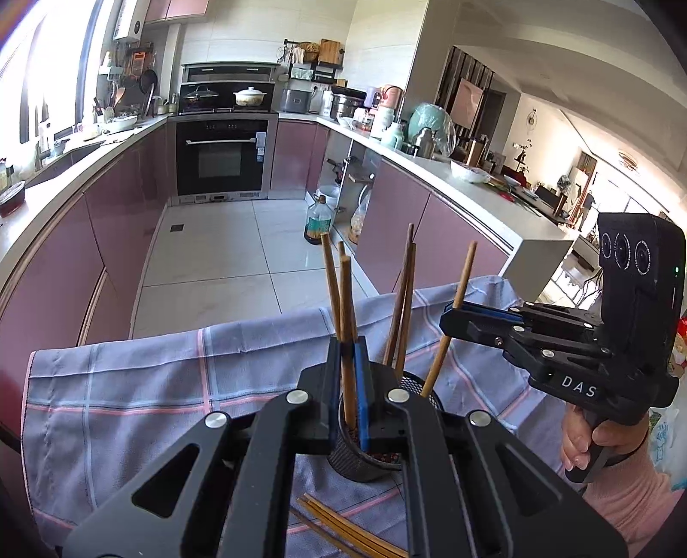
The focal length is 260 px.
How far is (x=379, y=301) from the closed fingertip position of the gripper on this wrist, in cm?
29.0

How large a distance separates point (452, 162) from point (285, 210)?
153.2 cm

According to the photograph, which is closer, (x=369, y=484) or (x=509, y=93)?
(x=369, y=484)

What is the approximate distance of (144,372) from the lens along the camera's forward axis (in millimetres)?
232

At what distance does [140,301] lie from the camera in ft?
3.68

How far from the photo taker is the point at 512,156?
144.43 inches

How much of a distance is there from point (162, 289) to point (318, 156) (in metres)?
1.63

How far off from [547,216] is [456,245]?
156.5cm

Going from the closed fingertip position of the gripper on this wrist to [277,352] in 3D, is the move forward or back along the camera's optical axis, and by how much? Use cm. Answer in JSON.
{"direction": "forward", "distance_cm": 18.5}

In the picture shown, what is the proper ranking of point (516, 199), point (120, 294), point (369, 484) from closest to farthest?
1. point (369, 484)
2. point (120, 294)
3. point (516, 199)

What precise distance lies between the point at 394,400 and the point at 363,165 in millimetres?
1640

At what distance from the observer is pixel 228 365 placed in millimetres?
283

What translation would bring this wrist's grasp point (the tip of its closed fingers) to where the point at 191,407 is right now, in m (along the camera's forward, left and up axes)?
(0.098, 0.170, -0.109)

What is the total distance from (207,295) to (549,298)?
357.2 cm

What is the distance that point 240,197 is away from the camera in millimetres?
2169

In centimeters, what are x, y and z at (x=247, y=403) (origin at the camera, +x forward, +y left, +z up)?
(25.4, 10.9, -13.9)

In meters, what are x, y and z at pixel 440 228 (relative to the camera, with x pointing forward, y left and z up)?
(0.931, -0.353, 0.183)

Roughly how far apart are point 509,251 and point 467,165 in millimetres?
570

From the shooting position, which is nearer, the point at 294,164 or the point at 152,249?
the point at 152,249

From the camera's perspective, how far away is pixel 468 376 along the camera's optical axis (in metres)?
0.35

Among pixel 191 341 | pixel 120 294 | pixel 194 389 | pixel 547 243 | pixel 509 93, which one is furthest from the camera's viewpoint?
pixel 509 93

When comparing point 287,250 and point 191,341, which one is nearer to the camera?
point 191,341

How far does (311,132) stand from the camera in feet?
6.59

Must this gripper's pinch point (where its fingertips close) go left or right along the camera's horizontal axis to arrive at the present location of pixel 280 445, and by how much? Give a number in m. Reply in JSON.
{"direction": "left", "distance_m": 0.018}

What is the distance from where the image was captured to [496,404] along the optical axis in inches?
12.27

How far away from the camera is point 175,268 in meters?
1.38

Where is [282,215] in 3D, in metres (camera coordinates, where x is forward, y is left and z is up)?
(2.106, 0.524, 0.510)
